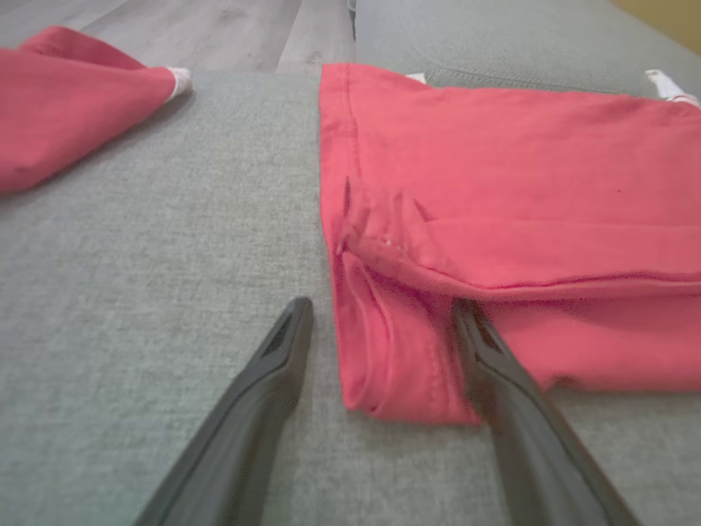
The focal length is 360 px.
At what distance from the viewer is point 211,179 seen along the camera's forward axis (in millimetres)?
143

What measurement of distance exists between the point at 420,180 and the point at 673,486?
126 mm

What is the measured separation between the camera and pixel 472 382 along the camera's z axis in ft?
0.271

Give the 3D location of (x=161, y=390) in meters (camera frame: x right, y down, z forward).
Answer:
(-0.045, 0.030, 0.086)

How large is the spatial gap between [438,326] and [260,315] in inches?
1.97

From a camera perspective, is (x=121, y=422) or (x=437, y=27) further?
(x=437, y=27)

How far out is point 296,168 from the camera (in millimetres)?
152

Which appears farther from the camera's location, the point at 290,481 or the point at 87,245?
the point at 87,245

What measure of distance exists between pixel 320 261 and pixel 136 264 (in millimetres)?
55

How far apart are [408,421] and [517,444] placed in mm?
26

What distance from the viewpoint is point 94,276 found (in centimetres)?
10.8

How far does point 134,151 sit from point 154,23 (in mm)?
1655

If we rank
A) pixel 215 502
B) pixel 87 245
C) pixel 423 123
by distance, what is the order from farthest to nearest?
1. pixel 423 123
2. pixel 87 245
3. pixel 215 502

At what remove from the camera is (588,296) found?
99 millimetres

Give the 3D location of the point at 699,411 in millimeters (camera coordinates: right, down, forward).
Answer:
(95, 41, 85)

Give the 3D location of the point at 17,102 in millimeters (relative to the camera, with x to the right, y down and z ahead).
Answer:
(-122, -59, 137)

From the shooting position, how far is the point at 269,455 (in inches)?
2.75

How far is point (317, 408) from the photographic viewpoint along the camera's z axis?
0.085m

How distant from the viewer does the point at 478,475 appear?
75 mm

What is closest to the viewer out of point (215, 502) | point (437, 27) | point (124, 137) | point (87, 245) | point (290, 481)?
point (215, 502)

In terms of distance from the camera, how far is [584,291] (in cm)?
9.8

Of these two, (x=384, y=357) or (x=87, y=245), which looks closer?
(x=384, y=357)

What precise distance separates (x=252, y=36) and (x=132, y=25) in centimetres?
44.2
